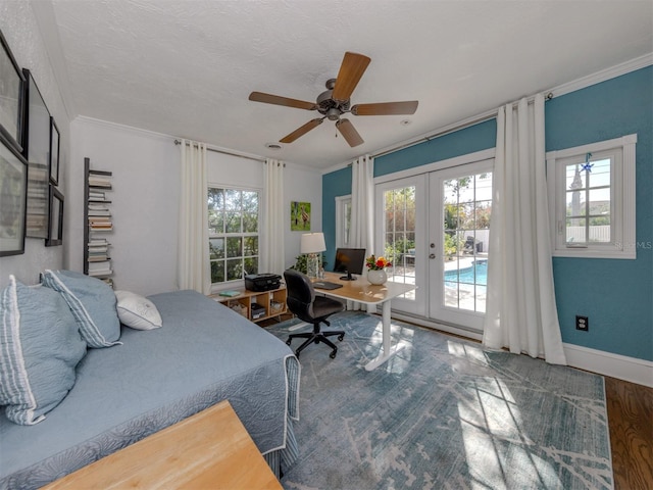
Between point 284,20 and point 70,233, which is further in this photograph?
point 70,233

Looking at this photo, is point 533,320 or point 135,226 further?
point 135,226

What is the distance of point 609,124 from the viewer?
80.7 inches

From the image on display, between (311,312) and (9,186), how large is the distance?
6.69ft

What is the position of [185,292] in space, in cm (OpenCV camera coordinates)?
(-136, 46, 244)

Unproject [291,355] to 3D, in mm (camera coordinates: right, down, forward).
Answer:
(-174, 546, 1247)

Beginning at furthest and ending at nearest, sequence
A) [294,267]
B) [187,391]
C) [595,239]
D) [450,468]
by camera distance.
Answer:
[294,267]
[595,239]
[450,468]
[187,391]

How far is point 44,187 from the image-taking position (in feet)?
4.88

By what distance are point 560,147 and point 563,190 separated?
383 millimetres

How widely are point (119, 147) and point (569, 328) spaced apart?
15.9 feet

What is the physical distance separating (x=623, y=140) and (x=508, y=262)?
1.24 m

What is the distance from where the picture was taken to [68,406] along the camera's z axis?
83 centimetres

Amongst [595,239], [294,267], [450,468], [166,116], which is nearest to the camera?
[450,468]

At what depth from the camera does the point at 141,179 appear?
2.93m

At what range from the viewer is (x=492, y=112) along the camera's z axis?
259 centimetres

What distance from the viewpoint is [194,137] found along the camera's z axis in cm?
313

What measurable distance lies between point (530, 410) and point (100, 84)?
4.04m

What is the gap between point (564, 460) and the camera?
4.38 feet

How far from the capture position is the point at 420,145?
10.8 feet

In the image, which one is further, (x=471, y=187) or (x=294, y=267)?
(x=294, y=267)

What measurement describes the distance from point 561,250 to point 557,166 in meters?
0.76

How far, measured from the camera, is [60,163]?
81.9 inches

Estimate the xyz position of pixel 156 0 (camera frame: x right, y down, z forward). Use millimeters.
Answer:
(-914, -1314, 1360)
